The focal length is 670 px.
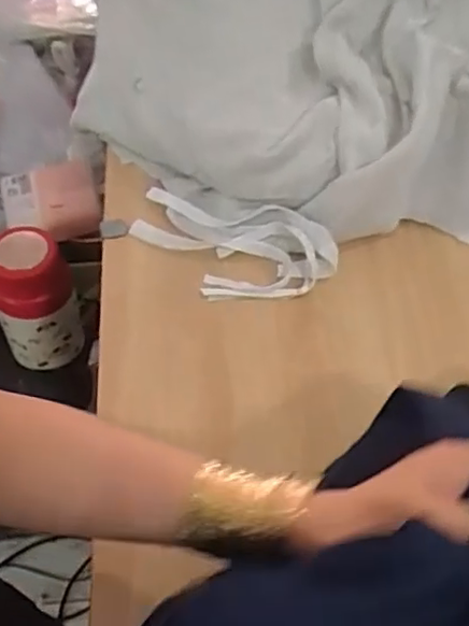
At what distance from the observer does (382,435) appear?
17.15 inches

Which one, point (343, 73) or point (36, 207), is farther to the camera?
point (36, 207)

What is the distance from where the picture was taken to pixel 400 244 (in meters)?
0.613

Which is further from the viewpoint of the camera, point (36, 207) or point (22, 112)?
point (22, 112)

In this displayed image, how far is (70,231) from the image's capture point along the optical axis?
0.923 meters

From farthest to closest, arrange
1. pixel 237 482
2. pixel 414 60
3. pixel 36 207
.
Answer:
pixel 36 207 → pixel 414 60 → pixel 237 482

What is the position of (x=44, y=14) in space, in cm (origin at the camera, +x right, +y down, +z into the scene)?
(-27.8, -43.7, 99.7)

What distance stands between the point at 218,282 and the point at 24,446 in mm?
252

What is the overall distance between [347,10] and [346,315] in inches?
10.74

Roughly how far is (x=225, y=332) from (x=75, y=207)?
16.81 inches

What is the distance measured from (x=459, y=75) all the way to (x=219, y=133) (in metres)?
0.217

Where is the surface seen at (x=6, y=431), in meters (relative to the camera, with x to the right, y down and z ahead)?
(-0.130, 0.068, 0.387)

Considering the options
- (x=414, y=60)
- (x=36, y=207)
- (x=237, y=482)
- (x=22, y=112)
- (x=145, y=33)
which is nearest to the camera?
(x=237, y=482)

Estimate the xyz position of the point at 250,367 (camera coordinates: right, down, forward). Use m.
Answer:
(0.013, 0.045, 0.548)

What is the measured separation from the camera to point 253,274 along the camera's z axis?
0.594 metres

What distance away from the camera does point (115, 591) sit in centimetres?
45.4

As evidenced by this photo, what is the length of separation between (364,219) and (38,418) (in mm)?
344

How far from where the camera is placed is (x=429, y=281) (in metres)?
0.588

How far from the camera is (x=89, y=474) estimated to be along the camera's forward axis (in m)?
0.382

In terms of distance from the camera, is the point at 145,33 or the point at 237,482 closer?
the point at 237,482

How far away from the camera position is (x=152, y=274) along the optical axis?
605 millimetres

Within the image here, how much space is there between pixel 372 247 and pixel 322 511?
323mm

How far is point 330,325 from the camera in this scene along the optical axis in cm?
57.0
